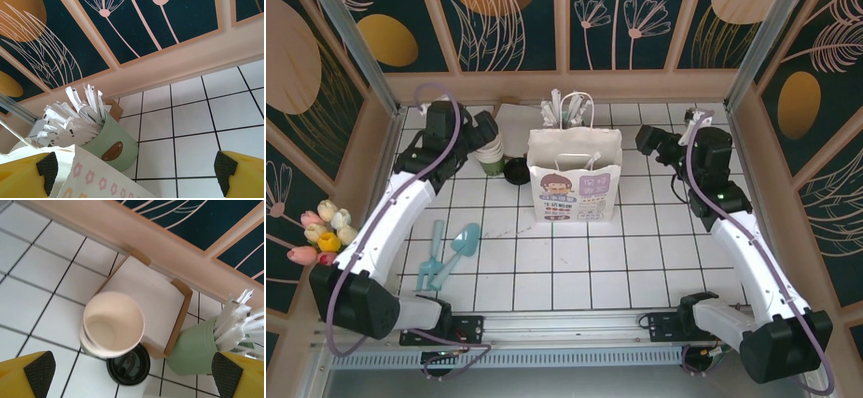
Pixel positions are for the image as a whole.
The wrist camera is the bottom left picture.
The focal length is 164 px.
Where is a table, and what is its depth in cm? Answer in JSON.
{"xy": [37, 303], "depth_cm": 34.1}
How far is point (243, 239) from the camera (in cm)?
40.6
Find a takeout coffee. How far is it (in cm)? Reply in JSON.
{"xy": [114, 323], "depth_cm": 31.1}
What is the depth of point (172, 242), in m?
0.461
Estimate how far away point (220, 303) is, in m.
0.570
